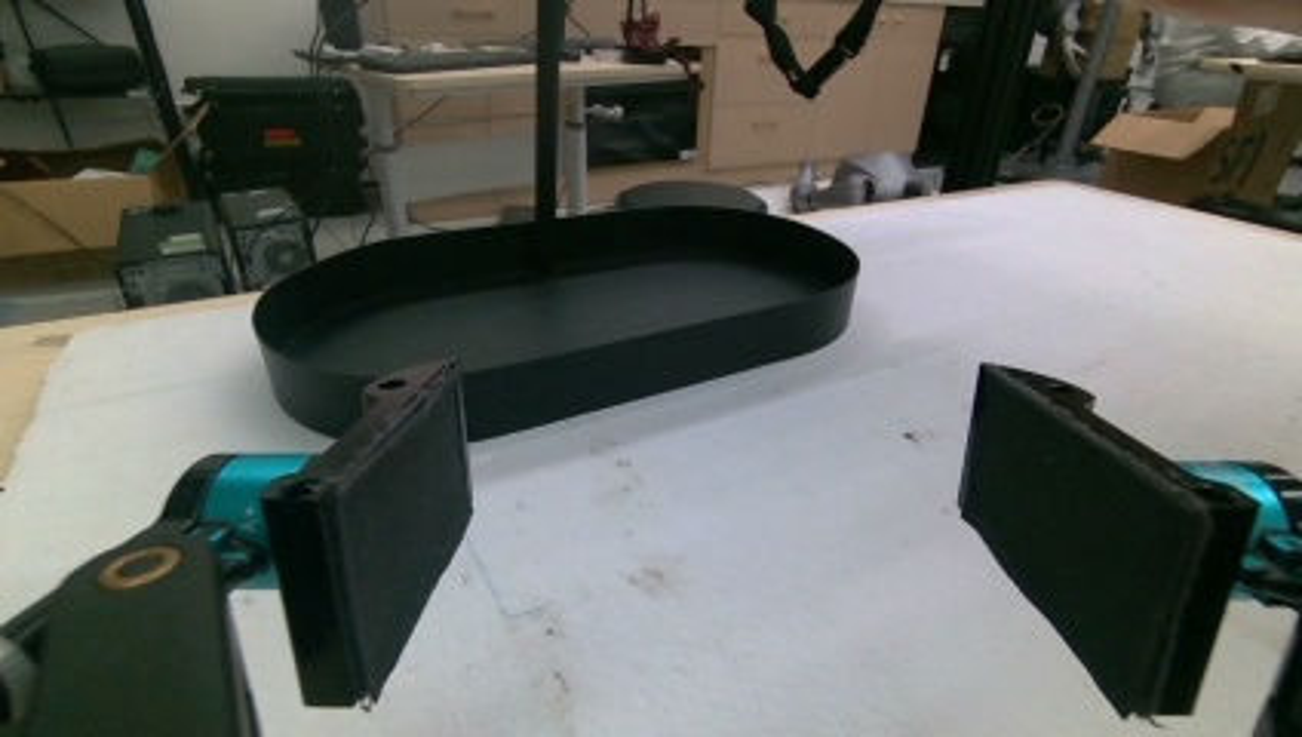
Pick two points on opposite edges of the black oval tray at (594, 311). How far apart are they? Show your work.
True size ≈ 26.1 cm
Edge pixels: (264, 360), (852, 286)
Size in pixels = √((852 − 264)² + (360 − 286)²) = 593 px
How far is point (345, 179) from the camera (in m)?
2.542
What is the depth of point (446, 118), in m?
2.330
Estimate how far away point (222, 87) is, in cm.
229.8
